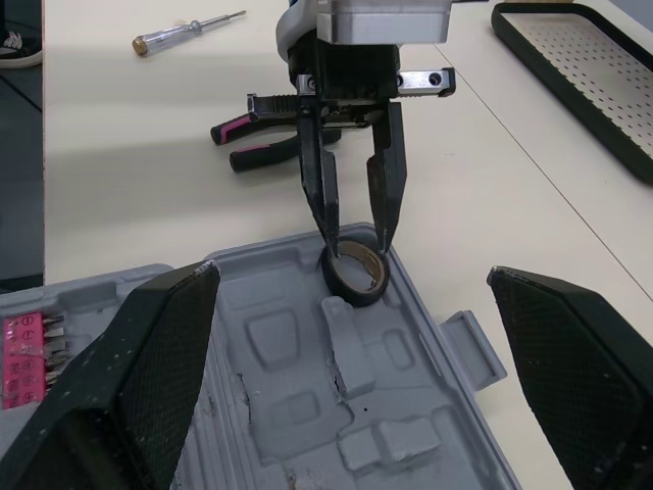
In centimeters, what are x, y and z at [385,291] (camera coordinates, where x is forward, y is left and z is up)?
(24.6, -3.7, -2.4)

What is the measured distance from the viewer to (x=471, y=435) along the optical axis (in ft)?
0.675

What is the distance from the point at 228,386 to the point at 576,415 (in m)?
0.157

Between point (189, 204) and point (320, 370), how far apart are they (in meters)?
0.139

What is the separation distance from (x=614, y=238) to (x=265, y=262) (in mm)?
289

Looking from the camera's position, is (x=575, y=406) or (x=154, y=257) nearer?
(x=575, y=406)

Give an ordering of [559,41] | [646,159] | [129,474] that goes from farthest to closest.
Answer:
1. [559,41]
2. [646,159]
3. [129,474]

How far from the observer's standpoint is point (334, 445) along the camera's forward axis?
19.7 cm

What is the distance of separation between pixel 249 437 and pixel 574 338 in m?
0.155

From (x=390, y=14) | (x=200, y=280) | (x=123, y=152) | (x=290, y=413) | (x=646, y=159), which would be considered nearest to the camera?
(x=200, y=280)

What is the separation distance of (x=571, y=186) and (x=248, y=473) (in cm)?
34.9

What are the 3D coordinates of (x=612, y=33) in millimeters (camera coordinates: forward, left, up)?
(502, -368, 280)

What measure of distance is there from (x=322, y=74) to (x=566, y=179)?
28.6cm

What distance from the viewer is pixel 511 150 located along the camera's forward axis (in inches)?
14.49

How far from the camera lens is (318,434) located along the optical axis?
199 mm

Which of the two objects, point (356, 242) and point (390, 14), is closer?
point (390, 14)

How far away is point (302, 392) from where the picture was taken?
8.25 inches

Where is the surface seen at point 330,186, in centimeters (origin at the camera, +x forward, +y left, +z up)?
(19.6, -0.2, 3.2)

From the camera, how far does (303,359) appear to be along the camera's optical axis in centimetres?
21.8

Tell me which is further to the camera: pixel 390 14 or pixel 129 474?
pixel 390 14

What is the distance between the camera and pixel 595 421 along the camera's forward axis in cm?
6.6

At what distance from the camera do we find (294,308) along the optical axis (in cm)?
23.3

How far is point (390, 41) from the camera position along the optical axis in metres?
0.133
